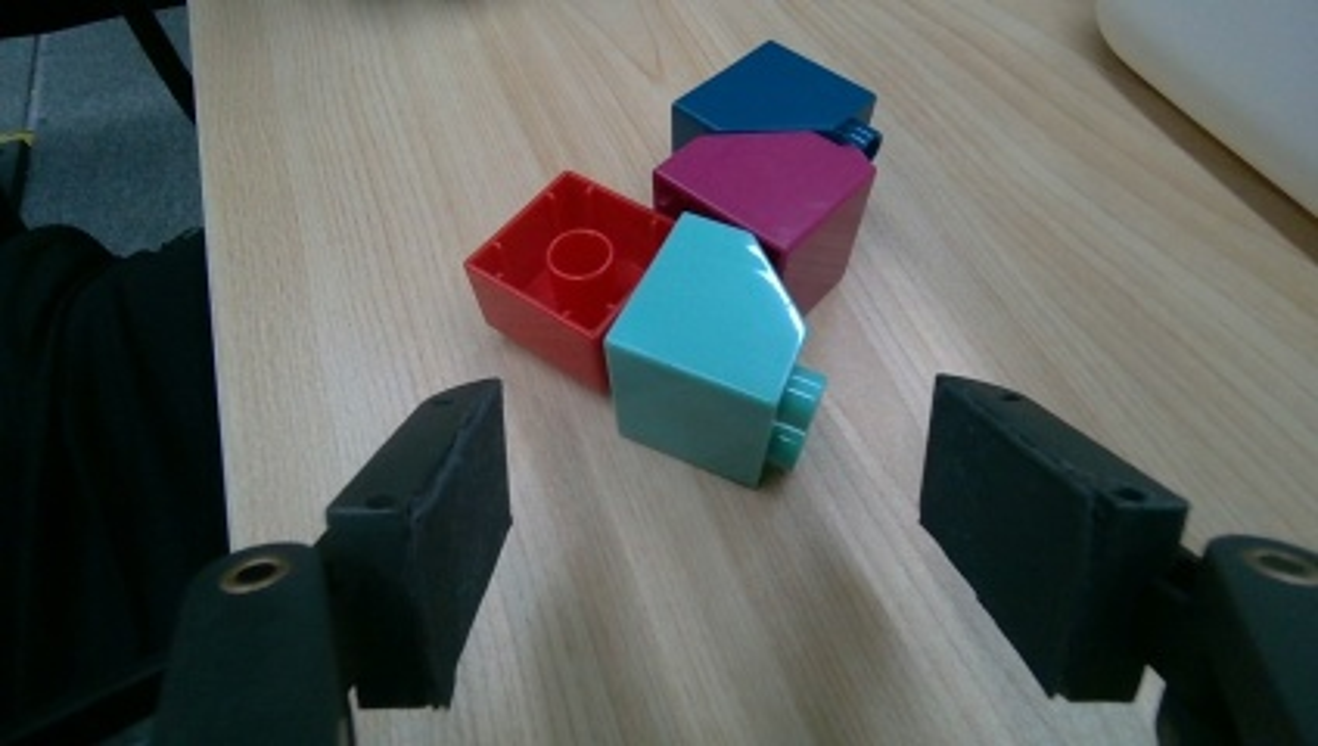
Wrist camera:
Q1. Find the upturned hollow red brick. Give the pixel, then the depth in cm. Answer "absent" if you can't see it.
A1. <554, 278>, 12.6cm

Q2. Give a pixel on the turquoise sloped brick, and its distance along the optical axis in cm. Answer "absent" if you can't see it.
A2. <707, 365>, 10.3cm

